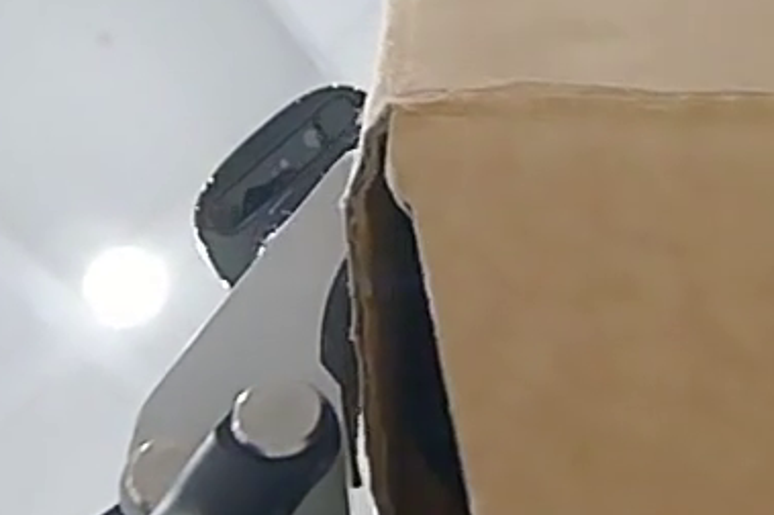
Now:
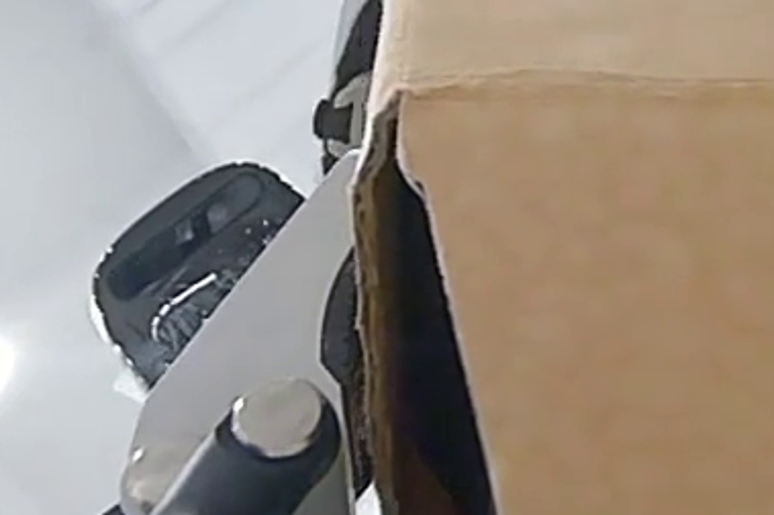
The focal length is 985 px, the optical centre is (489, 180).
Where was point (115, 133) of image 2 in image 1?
[244, 56]
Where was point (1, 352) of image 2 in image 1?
[155, 271]
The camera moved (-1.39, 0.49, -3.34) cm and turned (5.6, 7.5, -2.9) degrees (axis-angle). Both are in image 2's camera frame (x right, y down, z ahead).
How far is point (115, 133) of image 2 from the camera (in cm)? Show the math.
In image 1: (244, 56)
Lens distortion: small
Corrected for the turn = (244, 56) rotated by (-5.6, -7.5, 2.9) degrees = (109, 134)
Parallax in x = 109 - 115 = -6 px, too small to triangulate
Depth ≈ 411.4 cm
